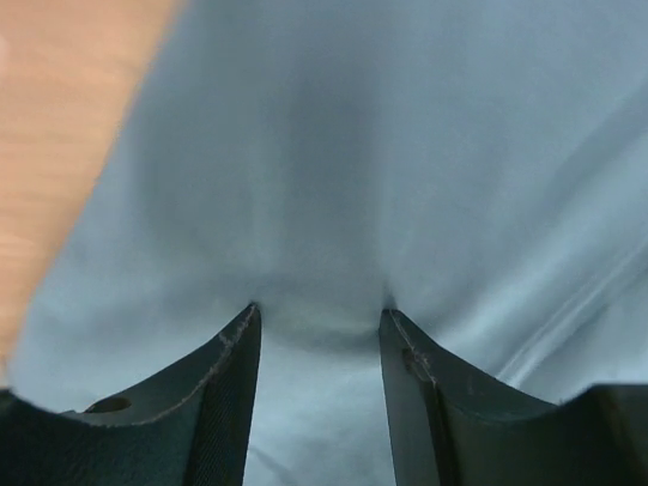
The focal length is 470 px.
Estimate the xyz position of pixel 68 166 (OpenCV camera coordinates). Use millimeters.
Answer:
(-70, -21, 130)

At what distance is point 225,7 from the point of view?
112 mm

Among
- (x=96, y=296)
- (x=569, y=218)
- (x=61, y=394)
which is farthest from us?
(x=61, y=394)

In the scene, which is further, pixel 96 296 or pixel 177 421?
pixel 96 296

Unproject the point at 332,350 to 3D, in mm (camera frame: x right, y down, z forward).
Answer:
(3, 37, 162)

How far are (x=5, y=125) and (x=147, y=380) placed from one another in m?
0.083

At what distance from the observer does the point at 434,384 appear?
0.084 m

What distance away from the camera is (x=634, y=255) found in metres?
0.138

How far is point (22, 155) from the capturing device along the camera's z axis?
0.419 feet

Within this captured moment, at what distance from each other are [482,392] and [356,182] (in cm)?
7.1

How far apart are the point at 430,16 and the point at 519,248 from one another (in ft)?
0.231

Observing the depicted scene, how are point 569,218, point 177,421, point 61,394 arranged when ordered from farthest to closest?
point 61,394 → point 569,218 → point 177,421

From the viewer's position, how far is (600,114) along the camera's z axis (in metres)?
0.121

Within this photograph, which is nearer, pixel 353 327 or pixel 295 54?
pixel 295 54

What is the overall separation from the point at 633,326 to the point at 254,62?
141mm

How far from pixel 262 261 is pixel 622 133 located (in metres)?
0.107

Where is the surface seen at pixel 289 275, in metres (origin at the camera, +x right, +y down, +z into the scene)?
(-0.011, 0.011, 0.149)

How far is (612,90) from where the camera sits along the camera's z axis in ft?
0.386

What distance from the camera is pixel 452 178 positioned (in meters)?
0.132

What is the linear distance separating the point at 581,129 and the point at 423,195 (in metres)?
0.044

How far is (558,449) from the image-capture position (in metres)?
0.041

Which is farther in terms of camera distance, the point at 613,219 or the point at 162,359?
the point at 162,359

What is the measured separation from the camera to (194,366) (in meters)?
0.095
